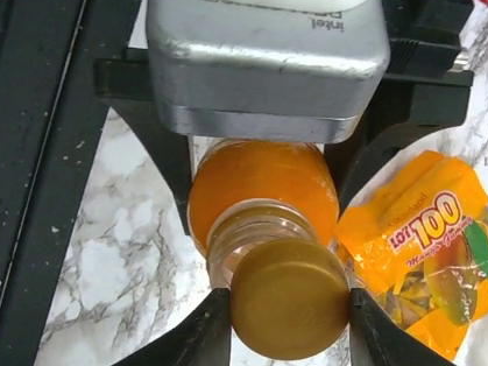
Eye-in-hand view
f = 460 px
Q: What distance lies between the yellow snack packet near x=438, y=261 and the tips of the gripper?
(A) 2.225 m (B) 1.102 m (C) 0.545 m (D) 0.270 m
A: (D) 0.270 m
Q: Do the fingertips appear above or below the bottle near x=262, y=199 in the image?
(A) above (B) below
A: (B) below
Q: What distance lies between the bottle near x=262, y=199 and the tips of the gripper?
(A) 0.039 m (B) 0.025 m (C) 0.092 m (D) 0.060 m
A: (A) 0.039 m
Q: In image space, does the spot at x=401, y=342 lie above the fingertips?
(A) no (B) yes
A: (A) no
